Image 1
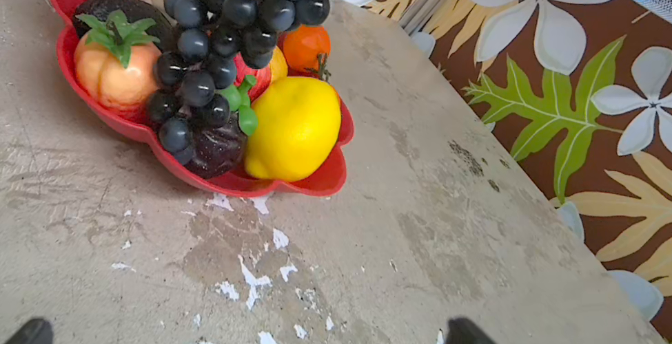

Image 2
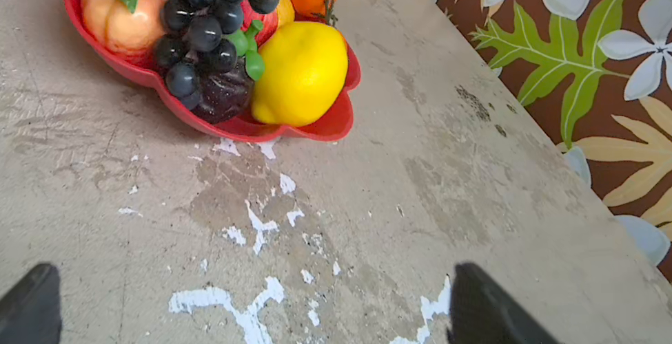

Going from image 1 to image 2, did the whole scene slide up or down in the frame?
Up
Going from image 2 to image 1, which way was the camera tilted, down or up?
Up
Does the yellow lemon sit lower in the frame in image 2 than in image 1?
No
